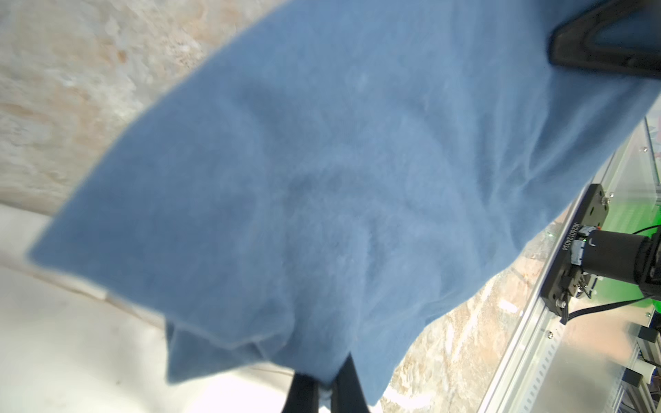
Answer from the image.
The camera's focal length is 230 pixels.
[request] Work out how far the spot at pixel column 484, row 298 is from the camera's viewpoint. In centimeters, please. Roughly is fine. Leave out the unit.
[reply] 26
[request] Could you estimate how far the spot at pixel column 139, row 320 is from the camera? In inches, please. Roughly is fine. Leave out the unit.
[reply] 5
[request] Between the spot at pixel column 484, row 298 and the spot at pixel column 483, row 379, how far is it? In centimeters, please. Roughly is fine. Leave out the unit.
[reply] 11
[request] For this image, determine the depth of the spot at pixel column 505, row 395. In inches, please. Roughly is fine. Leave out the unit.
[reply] 13
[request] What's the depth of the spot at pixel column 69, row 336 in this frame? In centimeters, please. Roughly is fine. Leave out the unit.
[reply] 12
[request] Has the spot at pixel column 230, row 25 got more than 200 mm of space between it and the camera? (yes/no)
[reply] no
